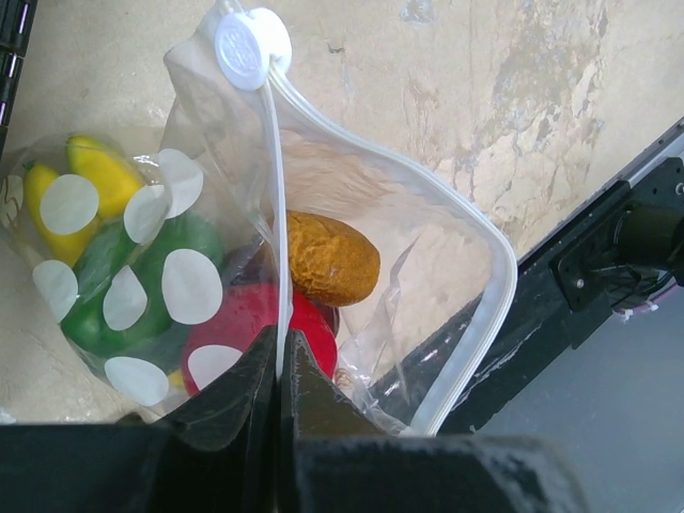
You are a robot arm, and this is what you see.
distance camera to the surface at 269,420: 88 mm
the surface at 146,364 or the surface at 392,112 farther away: the surface at 392,112
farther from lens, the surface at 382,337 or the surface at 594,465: the surface at 594,465
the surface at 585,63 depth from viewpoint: 450 mm
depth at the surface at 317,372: 105 mm
